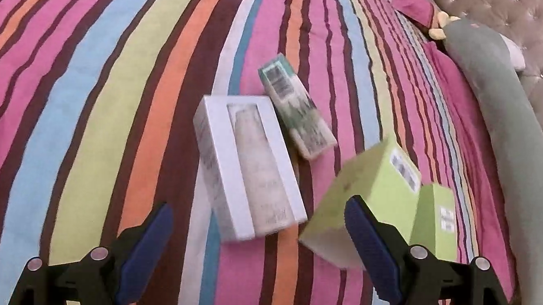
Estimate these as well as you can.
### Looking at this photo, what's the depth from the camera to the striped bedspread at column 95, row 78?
0.14 meters

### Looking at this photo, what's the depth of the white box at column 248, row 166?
0.13 meters

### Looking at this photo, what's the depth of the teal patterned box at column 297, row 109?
0.15 meters

